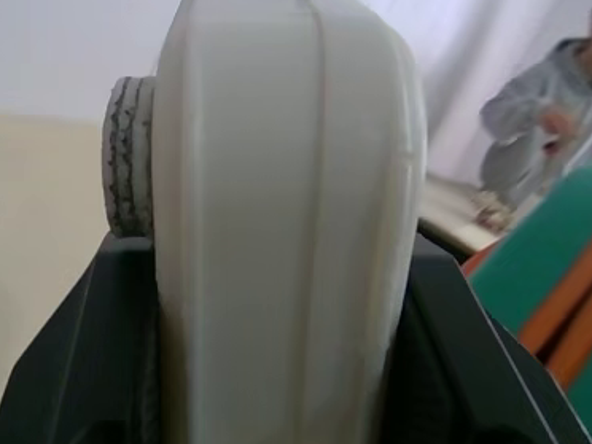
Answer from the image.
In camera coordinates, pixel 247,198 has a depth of 62 mm.
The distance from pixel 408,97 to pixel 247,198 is 19 mm.
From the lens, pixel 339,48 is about 64 mm away.
